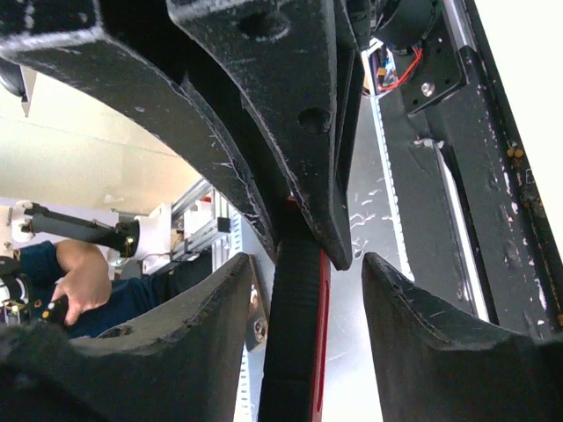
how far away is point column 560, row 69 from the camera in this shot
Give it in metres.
0.296
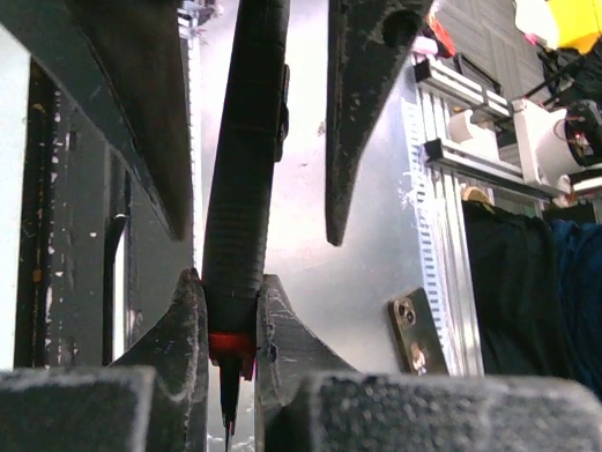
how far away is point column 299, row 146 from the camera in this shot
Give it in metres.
0.541
